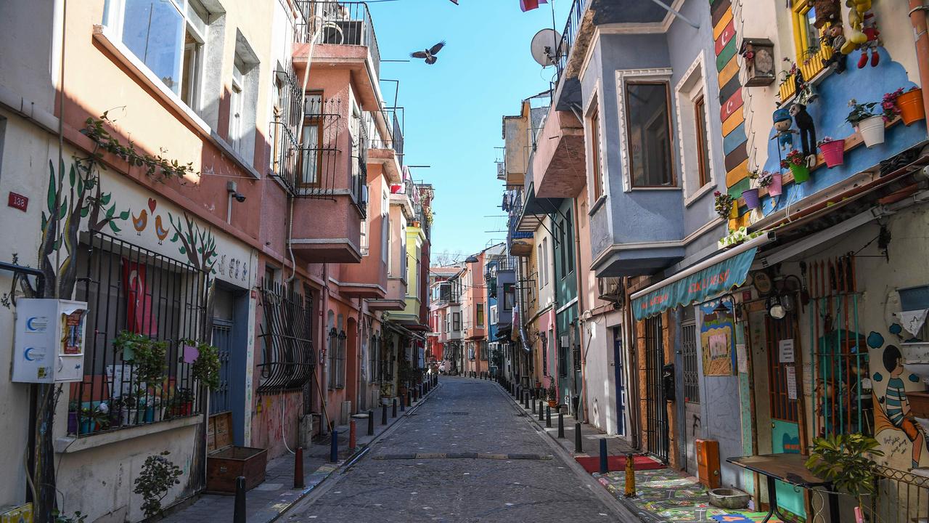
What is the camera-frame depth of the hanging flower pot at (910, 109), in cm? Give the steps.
Edges: (907, 91), (917, 121)
Real size parallel to the image plane ≈ 23.3 cm
Apparent size = √((917 − 907)² + (121 − 91)²) = 32 px
Focal length ≈ 640 px
Depth = focal length × real size / apparent size = 640 × 23.3 / 32 = 466.0 cm
